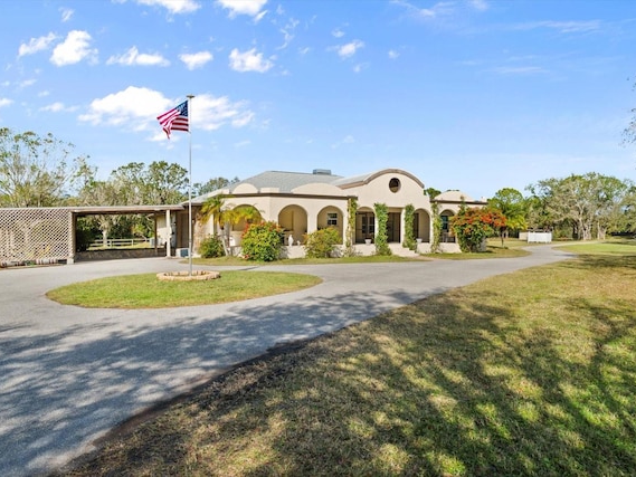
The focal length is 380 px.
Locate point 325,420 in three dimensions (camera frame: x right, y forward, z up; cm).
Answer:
(7, 340, -163)

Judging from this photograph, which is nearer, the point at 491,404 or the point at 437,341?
the point at 491,404

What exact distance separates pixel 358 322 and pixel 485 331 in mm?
2150

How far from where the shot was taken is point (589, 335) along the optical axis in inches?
237

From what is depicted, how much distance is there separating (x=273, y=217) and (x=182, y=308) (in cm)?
1227

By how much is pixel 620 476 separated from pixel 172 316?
6.85 meters

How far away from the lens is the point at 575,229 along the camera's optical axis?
5714 cm

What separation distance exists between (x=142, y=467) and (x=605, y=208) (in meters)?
65.0

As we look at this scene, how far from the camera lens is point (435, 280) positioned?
12379 mm

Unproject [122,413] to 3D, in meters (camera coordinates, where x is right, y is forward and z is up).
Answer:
(-1.84, 3.58, -1.65)

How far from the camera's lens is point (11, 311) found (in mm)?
7941

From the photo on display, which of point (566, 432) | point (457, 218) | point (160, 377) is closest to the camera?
point (566, 432)

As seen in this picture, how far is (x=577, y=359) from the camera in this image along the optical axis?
16.3ft

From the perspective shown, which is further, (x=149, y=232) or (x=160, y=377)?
(x=149, y=232)

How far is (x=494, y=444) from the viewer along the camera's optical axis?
3.05 metres

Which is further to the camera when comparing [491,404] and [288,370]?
[288,370]

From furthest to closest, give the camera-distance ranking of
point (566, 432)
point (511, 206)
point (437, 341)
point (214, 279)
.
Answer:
1. point (511, 206)
2. point (214, 279)
3. point (437, 341)
4. point (566, 432)

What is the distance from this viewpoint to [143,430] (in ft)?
10.7

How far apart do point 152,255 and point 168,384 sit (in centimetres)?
2083

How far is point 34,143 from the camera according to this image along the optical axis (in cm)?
3182

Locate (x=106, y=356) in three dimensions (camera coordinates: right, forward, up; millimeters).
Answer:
(-2844, 5133, -1597)

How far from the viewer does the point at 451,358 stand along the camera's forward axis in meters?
4.99

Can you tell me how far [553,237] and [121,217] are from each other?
5848cm
